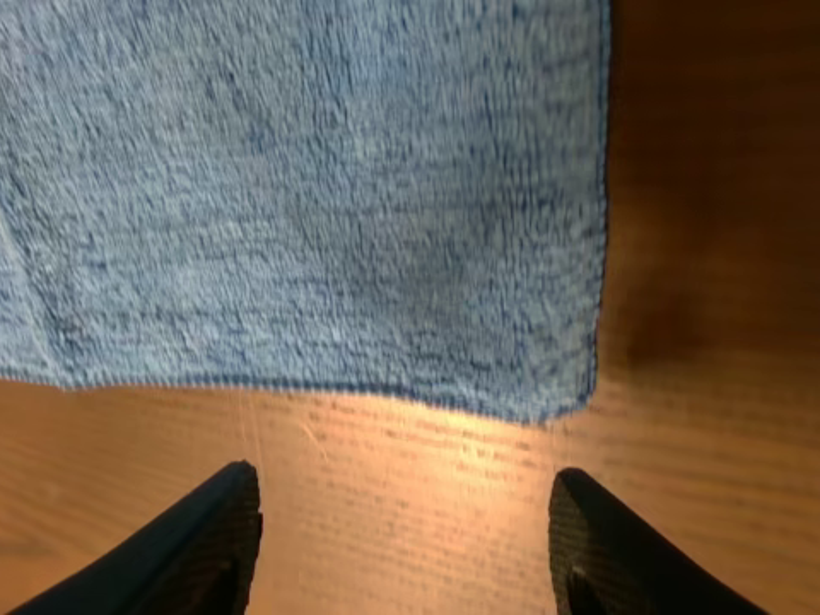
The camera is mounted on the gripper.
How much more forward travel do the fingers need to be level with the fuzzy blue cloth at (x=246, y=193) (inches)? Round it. About 2 inches, forward only.
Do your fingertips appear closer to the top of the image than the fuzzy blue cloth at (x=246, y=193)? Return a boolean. False.
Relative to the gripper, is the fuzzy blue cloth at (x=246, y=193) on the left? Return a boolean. True
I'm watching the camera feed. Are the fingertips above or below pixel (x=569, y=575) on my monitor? The fingertips appear above pixel (x=569, y=575) in the photo.
